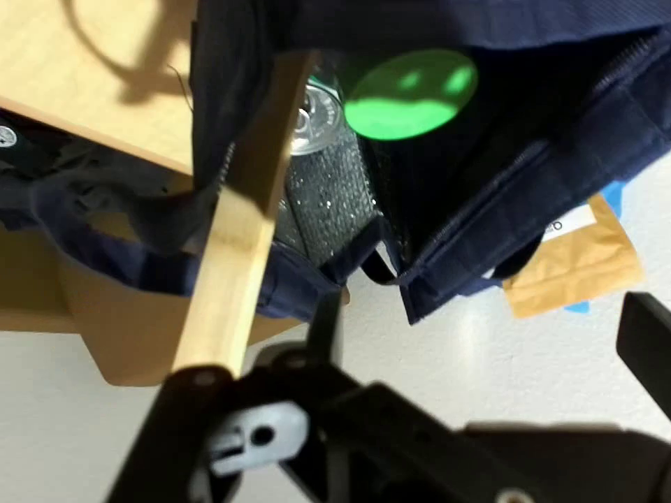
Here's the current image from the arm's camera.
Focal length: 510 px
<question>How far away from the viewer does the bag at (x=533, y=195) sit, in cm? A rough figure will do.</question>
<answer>22 cm</answer>
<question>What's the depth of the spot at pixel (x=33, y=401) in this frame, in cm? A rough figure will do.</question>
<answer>115 cm</answer>
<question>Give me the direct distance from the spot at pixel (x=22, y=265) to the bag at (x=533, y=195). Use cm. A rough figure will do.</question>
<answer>116 cm</answer>
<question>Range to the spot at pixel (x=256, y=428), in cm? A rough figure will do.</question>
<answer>12 cm</answer>
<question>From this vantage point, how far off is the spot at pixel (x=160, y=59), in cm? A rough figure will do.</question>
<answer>43 cm</answer>
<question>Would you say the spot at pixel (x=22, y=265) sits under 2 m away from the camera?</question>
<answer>yes</answer>
